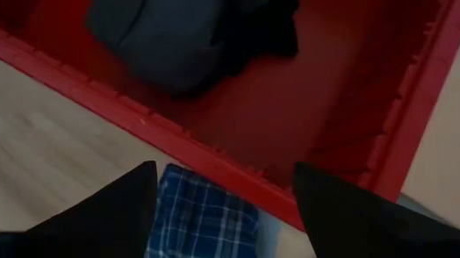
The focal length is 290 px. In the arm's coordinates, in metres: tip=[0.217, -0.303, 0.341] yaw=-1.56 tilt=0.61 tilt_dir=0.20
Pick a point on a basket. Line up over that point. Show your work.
Basket: pixel (304, 88)
Spot straight below the gripper: (232, 182)
Gap right in the image ~ 0.109 m
Gap up in the image ~ 0.151 m
Image right, in the arm's axes = (cos(yaw), sin(yaw)) = (cos(-1.56), sin(-1.56)) = (0.011, -1.000)
Image up, in the arm's axes = (-sin(yaw), cos(yaw)) = (1.000, 0.011)
Move = gap right * image right + gap up * image up = 0.109 * (0.011, -1.000) + 0.151 * (1.000, 0.011) = (0.152, -0.107) m
Goal = tip + move = (0.217, -0.303) + (0.152, -0.107) = (0.369, -0.410) m
Length of the move = sqrt(0.152**2 + (-0.107)**2) = 0.186 m
Lined up before moving (within 0.02 m)? 0.186 >= 0.02, so no
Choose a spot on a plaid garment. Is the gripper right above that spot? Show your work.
Plaid garment: pixel (198, 224)
Spot straight below the gripper: (232, 182)
Gap right in the image ~ -0.045 m
Gap up in the image ~ -0.046 m
Image right, in the arm's axes = (cos(yaw), sin(yaw)) = (cos(-1.56), sin(-1.56)) = (0.011, -1.000)
Image up, in the arm's axes = (-sin(yaw), cos(yaw)) = (1.000, 0.011)
Move = gap right * image right + gap up * image up = -0.045 * (0.011, -1.000) + (-0.046) * (1.000, 0.011) = (-0.046, 0.044) m
Goal = tip + move = (0.217, -0.303) + (-0.046, 0.044) = (0.171, -0.259) m
Length of the move = sqrt((-0.046)**2 + 0.044**2) = 0.064 m
Lined up (within 0.02 m)? 0.064 >= 0.02, so no
